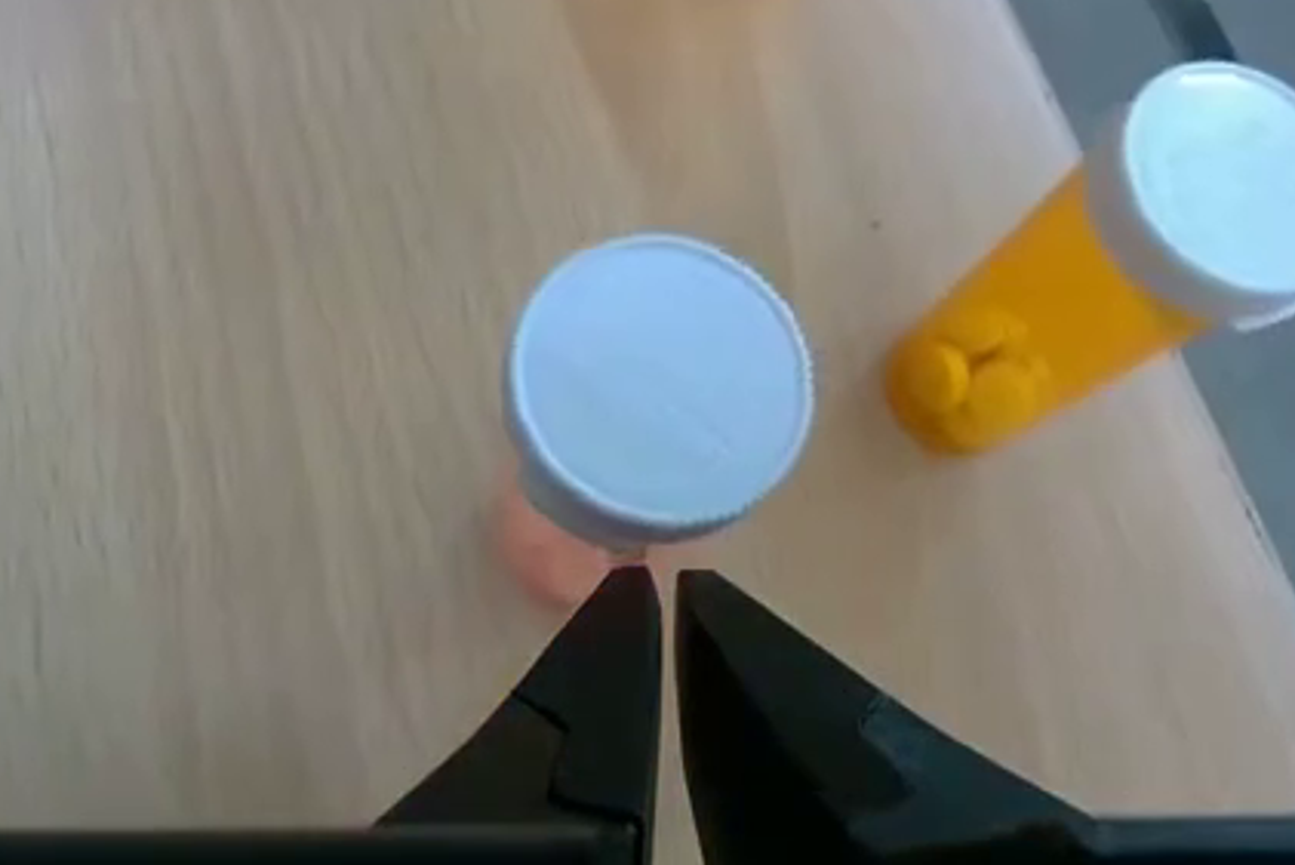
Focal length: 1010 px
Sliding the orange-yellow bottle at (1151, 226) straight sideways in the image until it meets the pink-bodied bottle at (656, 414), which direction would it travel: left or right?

left

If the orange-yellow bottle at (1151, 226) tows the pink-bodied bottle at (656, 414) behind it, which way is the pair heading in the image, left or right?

right

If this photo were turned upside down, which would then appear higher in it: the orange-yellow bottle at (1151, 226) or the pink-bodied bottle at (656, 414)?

the pink-bodied bottle

